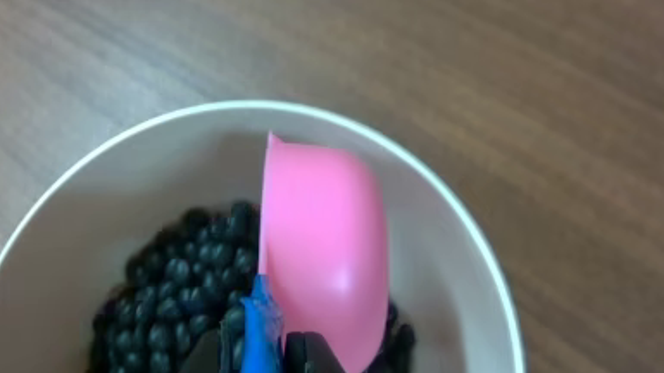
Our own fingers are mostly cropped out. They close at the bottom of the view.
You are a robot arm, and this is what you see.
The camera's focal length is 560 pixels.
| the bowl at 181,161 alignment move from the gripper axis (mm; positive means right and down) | [-34, 22] |
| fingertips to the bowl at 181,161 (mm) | 133 |
